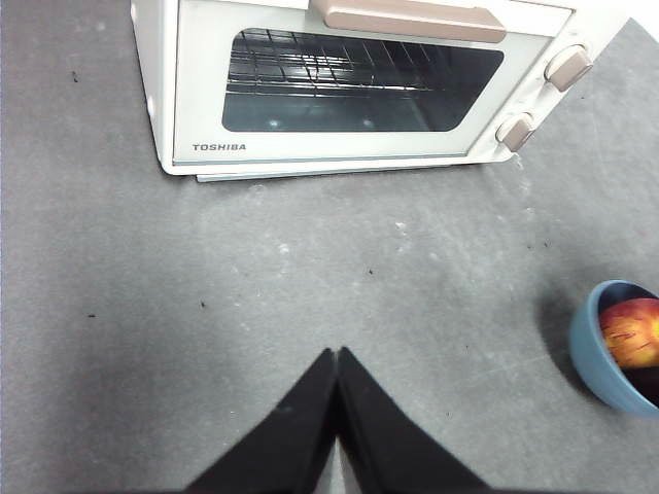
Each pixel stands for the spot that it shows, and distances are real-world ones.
straight-line distance point (253, 166) to point (430, 334):
20.9 centimetres
straight-line distance point (46, 285) to the oven near (340, 154):
25.3 centimetres
straight-line distance point (312, 429) to the bowl near (589, 345):
36.9 centimetres
straight-line distance point (90, 180) to point (557, 189):
50.4 centimetres
range to the oven near (340, 154):
42.6 centimetres
further back: point (557, 189) or point (430, 334):
Point (557, 189)
